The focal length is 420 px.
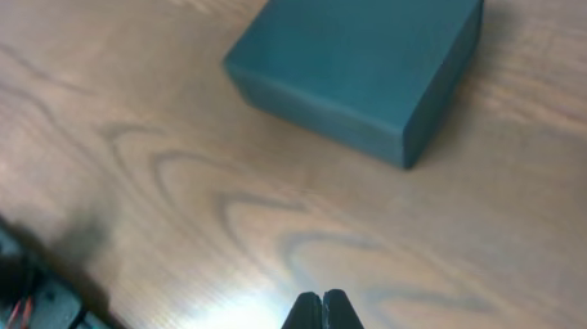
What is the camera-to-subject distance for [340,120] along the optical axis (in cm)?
38.7

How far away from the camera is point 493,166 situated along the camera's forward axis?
1.292ft

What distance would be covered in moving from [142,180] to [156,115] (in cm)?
9.2

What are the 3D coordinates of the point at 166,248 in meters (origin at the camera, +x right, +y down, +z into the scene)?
(-0.140, 0.093, 0.469)

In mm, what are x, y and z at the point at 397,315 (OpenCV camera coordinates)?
(93, 135, 367)

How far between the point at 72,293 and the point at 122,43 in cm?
37.0

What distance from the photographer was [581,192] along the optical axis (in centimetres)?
36.0

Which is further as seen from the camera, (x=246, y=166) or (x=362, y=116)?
(x=246, y=166)

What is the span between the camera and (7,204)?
57.1 cm

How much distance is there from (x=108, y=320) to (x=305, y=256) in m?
0.23

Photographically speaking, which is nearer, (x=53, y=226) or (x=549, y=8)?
(x=549, y=8)

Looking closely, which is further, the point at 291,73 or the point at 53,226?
the point at 53,226

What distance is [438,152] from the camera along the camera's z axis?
0.42 metres

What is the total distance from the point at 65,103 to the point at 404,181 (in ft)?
1.64

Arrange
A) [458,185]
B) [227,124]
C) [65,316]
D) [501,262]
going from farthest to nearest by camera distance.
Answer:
[227,124], [65,316], [458,185], [501,262]

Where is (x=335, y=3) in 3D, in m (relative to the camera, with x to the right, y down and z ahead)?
(0.043, -0.163, 0.421)

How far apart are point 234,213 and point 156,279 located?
11.0cm

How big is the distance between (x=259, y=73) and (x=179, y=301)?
0.25m

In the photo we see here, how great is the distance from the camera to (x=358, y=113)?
362 mm

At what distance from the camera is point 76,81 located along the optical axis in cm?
63.2

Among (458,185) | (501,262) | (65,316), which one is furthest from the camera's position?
(65,316)

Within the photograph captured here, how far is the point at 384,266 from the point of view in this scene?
0.39 m

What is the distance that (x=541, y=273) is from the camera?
344mm
